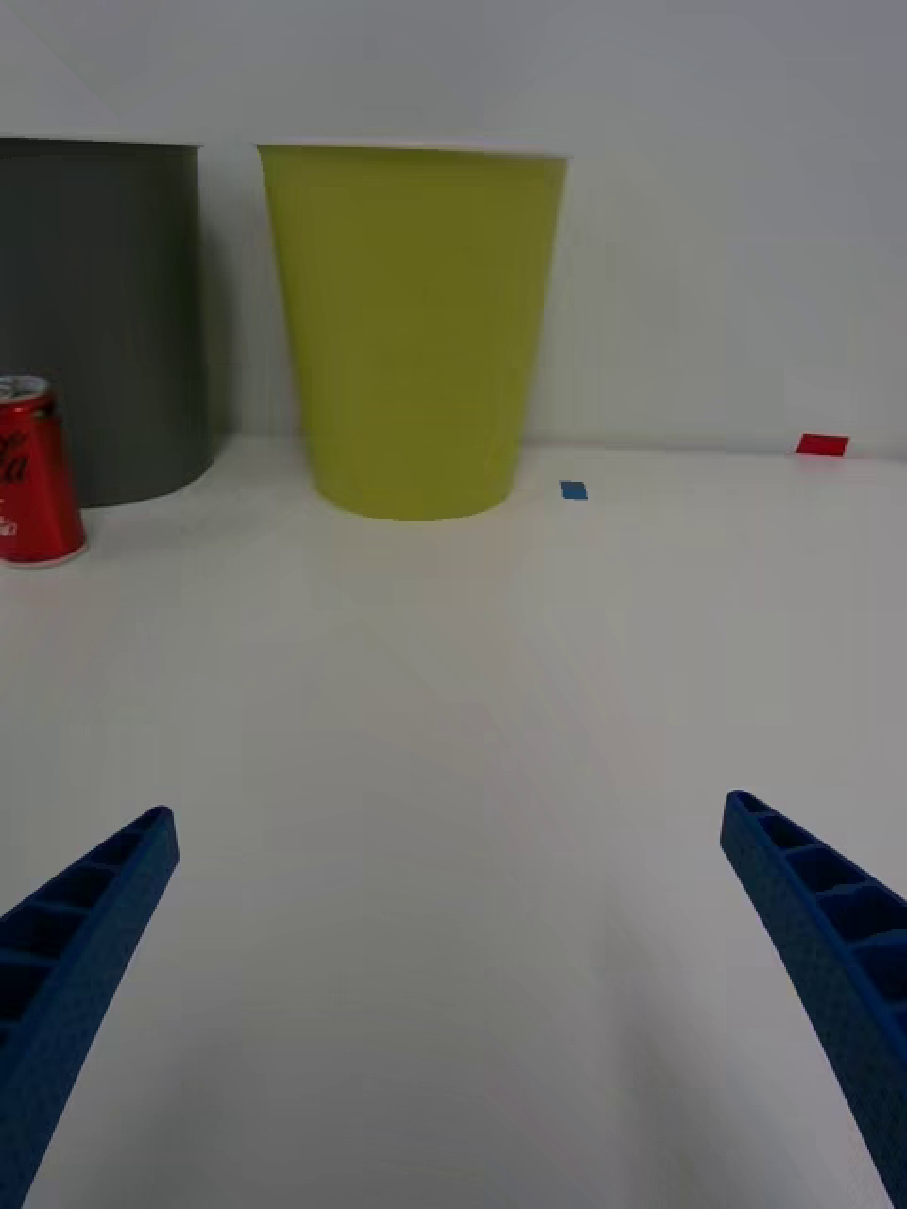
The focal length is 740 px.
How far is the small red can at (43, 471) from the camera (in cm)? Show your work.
True size ~ 10.9 cm
Edges: (43, 380), (43, 563)
Size in the image = 563 - 380 = 183 px
Depth = focal length * true size / size in the image = 740 * 10.9 / 183 = 44.1 cm
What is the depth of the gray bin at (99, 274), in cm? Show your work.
True size ~ 22.6 cm
Edges: (92, 145), (110, 503)
Size in the image = sqrt((110 - 92)**2 + (503 - 145)**2) = 358 px
Depth = focal length * true size / size in the image = 740 * 22.6 / 358 = 46.7 cm
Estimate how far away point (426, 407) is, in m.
0.489
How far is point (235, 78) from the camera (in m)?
0.540
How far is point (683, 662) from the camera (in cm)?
39.3
